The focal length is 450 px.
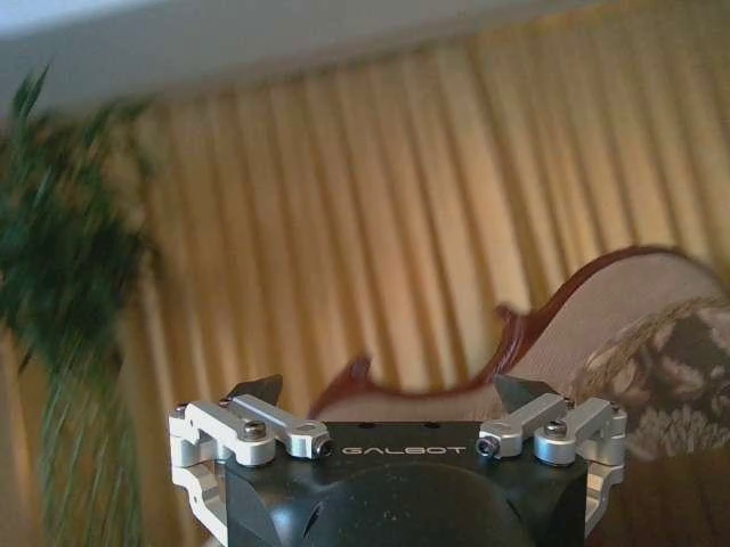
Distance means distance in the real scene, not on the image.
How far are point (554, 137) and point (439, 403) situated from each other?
5.004 ft

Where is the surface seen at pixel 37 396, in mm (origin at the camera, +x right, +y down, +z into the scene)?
(-1616, 573, 2183)

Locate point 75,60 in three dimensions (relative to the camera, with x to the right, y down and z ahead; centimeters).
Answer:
(-118.0, -88.7, 180.7)

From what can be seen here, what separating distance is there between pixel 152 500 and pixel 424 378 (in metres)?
1.47

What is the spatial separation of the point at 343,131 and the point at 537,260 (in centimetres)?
118.0

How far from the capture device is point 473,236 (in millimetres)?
2233

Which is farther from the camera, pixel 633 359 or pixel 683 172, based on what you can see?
pixel 683 172

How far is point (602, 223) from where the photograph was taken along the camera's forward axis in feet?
7.36

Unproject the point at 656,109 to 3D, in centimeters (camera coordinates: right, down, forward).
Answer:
(147.2, -86.2, 226.4)

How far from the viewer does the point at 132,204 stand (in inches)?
90.86

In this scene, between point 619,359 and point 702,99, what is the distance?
1.71 m

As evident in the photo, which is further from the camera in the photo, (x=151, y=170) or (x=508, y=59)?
(x=508, y=59)

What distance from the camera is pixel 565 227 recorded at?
88.65 inches

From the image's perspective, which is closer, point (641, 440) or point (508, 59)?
point (641, 440)

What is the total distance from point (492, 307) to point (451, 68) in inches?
48.87

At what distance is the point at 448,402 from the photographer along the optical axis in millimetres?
1603

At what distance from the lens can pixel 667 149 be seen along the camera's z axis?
2.25m

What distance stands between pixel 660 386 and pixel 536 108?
1538 millimetres

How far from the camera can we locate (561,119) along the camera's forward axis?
229.0 centimetres

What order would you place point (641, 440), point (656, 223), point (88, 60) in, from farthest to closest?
point (656, 223), point (88, 60), point (641, 440)

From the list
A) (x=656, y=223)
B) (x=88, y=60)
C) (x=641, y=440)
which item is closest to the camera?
(x=641, y=440)

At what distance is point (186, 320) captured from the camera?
227.5 cm

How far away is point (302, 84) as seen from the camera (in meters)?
2.35
